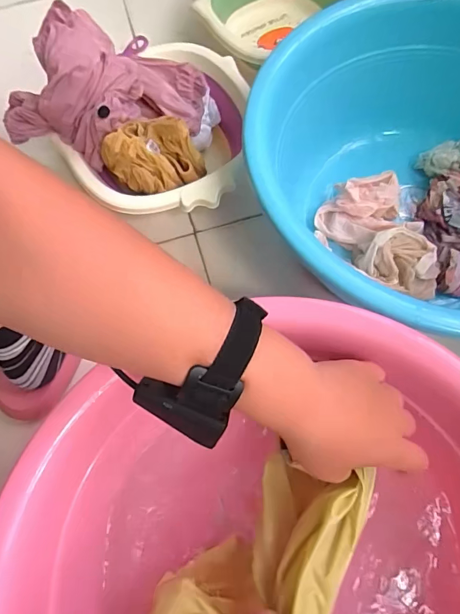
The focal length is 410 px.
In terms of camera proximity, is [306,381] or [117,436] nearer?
[306,381]

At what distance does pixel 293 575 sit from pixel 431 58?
617 mm

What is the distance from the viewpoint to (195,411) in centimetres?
29.4

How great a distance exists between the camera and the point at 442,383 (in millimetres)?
362

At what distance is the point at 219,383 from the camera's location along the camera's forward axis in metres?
0.250

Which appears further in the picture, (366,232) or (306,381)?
(366,232)

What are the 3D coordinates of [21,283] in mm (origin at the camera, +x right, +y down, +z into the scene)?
(-103, -12, 204)

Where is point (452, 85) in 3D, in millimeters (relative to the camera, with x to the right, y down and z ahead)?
(301, -300, 560)

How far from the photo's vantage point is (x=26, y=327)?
23.0 cm

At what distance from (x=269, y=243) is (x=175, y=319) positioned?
417 millimetres

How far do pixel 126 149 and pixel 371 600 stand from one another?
0.530m

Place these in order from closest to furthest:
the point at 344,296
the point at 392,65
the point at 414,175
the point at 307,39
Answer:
the point at 344,296 → the point at 307,39 → the point at 392,65 → the point at 414,175

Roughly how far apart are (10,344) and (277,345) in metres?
0.307

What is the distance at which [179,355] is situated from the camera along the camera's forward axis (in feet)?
0.789

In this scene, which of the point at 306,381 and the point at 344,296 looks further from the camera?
the point at 344,296

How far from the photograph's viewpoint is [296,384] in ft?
0.892

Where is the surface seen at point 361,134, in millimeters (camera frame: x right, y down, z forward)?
(195, -256, 612)

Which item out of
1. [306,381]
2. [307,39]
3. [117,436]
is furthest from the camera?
[307,39]

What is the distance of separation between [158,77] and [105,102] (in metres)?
0.130

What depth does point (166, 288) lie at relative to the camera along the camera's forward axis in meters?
0.233

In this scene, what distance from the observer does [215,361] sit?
248 millimetres

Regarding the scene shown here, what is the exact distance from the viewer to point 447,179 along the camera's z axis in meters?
0.547

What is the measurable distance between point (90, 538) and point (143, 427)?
113 millimetres
